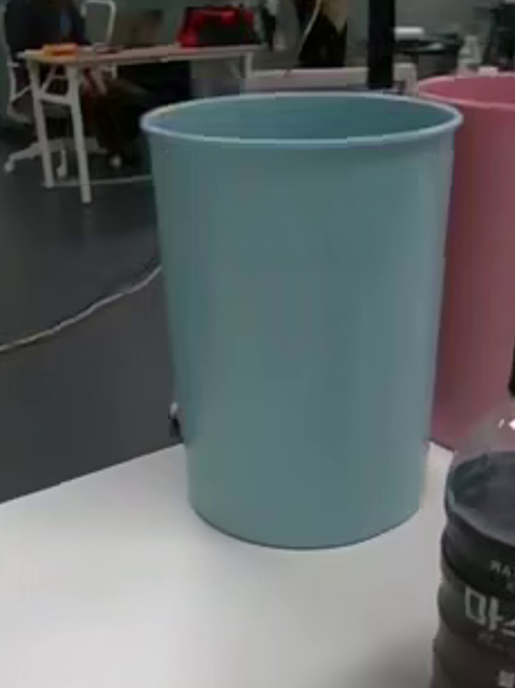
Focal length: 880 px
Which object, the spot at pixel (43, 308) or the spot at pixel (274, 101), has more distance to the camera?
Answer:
spot at pixel (43, 308)
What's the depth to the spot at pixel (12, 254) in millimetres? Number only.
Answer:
4057
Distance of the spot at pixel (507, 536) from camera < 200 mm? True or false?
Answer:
False.
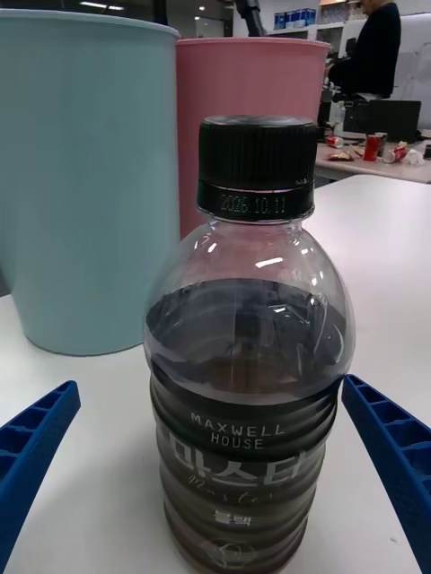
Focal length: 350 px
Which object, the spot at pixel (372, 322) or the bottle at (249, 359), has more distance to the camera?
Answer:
spot at pixel (372, 322)
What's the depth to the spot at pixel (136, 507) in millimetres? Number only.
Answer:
181
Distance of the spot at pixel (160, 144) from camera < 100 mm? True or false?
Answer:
False.
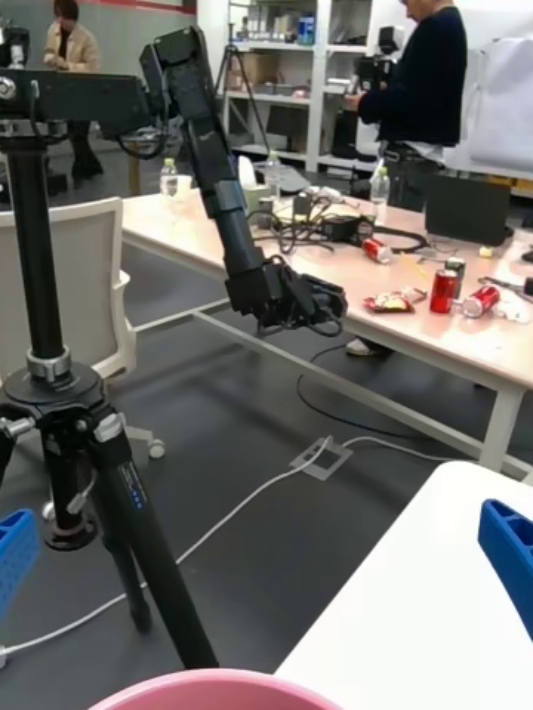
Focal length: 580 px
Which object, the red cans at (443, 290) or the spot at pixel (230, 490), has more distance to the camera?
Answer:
spot at pixel (230, 490)
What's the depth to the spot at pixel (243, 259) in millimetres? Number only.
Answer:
546
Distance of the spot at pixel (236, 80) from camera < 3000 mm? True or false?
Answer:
False.
